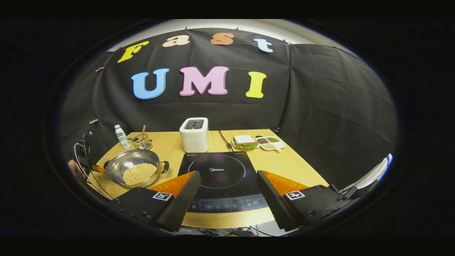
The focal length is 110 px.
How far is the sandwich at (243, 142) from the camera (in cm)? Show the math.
True span ≈ 12.3 cm
Edge pixels: (233, 142), (257, 142)
Span in the image = 257 − 233 = 24 px
Depth = focal length × true span ÷ span in the image = 110 × 12.3 ÷ 24 = 56.4 cm
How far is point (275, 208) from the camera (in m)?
0.07
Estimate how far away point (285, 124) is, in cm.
95.8
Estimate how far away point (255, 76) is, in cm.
69.6
